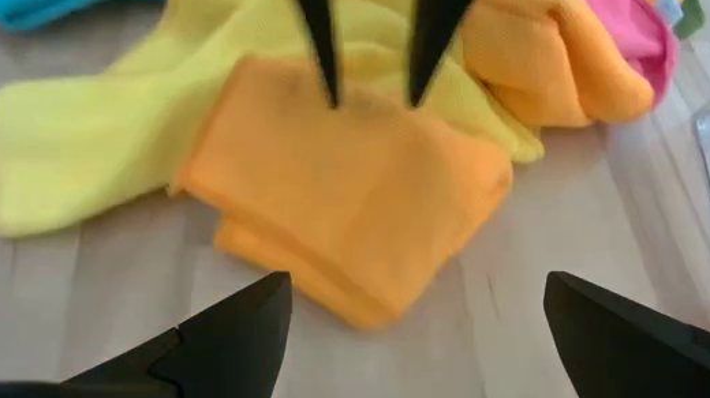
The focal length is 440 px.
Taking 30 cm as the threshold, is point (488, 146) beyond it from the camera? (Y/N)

N

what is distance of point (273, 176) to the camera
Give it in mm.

208 mm

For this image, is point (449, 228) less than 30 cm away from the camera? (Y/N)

Y

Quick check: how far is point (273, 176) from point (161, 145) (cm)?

6.0 cm

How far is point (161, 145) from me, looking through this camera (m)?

0.222 m

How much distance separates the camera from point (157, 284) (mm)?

211 mm

